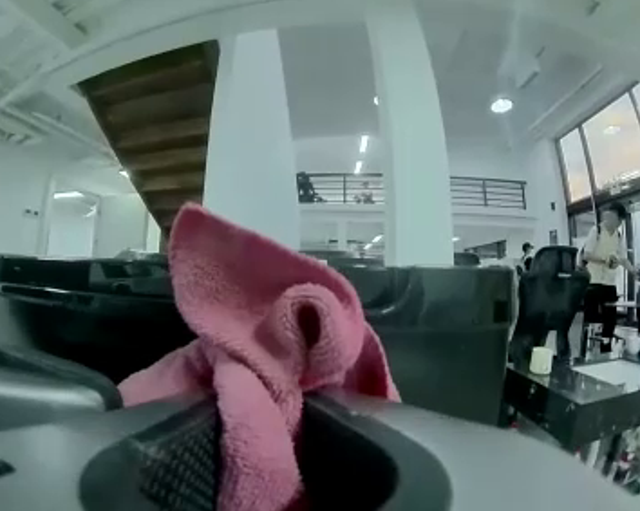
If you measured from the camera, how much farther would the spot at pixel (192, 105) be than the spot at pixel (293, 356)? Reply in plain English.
Looks like 182 cm.
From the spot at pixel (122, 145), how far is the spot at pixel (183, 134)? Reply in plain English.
Close to 70 cm.
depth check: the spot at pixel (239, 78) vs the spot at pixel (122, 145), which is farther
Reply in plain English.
The spot at pixel (122, 145) is deeper.
